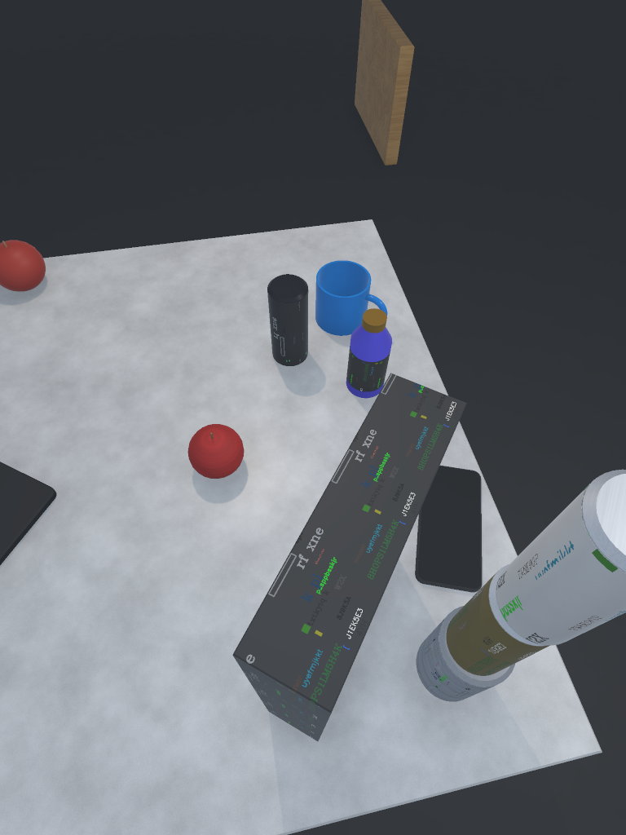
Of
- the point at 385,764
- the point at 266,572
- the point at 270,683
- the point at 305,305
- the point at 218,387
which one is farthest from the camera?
the point at 218,387

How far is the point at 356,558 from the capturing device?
0.956 ft

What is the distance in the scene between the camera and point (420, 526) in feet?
2.053

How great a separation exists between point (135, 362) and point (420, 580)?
0.501 meters

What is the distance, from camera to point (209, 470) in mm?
626

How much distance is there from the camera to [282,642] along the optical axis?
0.874 feet

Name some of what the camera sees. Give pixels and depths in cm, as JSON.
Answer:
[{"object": "phone", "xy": [451, 532], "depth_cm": 62.2}, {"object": "box", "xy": [346, 556], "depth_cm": 29.2}]

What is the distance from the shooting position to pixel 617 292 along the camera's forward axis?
182.9cm

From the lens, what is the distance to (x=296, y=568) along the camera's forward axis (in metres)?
0.288

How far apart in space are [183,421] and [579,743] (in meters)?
0.575

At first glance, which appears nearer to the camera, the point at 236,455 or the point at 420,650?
the point at 420,650

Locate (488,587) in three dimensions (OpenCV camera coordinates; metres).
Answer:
(0.117, 0.113, 0.347)

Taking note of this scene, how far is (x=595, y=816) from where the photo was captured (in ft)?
3.308

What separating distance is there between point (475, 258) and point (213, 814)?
73.29 inches

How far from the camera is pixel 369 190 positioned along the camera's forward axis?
215.2 centimetres

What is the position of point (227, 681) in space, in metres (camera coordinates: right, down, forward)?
(-0.088, 0.271, 0.537)

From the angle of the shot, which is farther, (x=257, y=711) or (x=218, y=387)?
(x=218, y=387)

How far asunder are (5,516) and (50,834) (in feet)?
1.070
